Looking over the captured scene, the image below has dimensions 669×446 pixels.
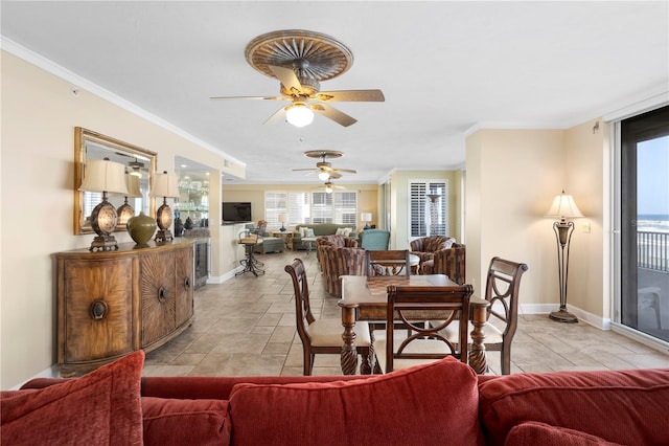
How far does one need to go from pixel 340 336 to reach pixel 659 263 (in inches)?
133

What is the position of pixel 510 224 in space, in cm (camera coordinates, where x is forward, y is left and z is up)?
(440, -237, -2)

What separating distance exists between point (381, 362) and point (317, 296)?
136 inches

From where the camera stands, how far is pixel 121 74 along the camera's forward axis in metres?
2.83

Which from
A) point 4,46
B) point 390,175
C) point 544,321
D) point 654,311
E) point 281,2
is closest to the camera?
point 281,2

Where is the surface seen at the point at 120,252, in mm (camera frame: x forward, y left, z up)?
(2682, 1752, -244)

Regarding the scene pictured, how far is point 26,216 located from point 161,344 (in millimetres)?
1541

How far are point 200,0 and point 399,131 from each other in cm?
344

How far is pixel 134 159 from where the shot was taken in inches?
144

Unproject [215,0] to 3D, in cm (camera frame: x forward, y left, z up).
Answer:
(188, 68, 128)

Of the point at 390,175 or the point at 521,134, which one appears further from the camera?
the point at 390,175

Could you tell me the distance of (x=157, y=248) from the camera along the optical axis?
3080mm

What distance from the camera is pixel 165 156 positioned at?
14.2 ft

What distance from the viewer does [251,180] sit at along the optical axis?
468 inches

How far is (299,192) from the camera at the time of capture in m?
12.6

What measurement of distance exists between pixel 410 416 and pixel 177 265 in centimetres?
322

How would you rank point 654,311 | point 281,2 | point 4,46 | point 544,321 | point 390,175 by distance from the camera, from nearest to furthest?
point 281,2 → point 4,46 → point 654,311 → point 544,321 → point 390,175

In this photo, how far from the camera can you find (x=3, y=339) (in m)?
2.30

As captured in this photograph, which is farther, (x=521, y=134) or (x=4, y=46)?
(x=521, y=134)

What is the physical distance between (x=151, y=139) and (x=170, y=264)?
5.50 ft

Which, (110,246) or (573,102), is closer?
(110,246)

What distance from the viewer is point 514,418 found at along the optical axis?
0.85m

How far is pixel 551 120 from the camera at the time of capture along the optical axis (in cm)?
423
